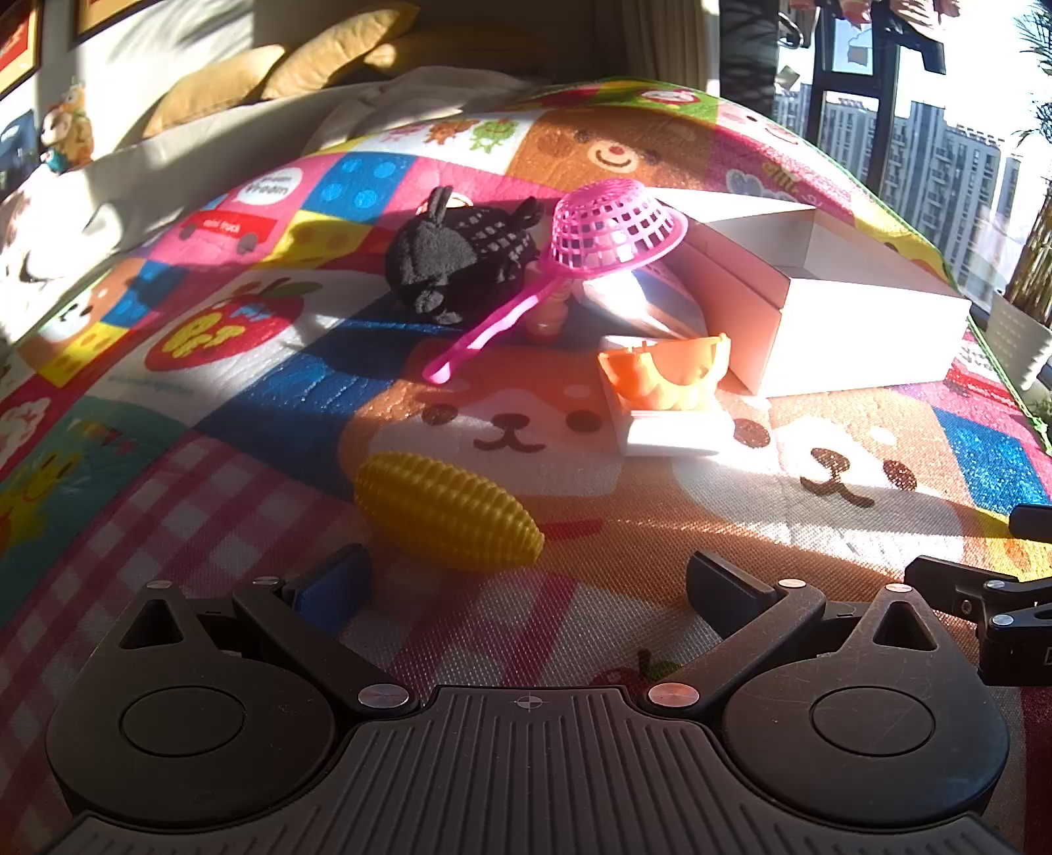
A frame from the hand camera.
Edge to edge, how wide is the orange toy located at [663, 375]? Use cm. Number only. 3.0
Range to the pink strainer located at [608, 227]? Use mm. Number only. 219
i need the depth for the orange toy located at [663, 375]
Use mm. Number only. 195
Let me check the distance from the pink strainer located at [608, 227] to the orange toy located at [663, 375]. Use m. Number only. 0.081
